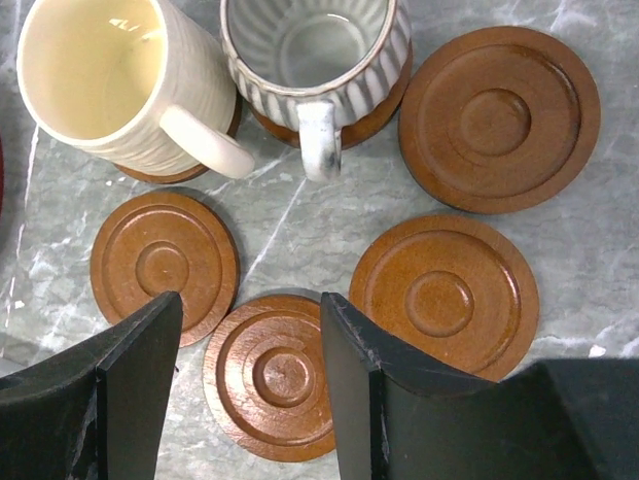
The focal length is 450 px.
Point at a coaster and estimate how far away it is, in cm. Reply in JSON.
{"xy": [442, 283], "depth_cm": 27.2}
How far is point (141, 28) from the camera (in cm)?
28.6
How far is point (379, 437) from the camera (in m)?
0.07
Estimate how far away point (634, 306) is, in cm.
25.6
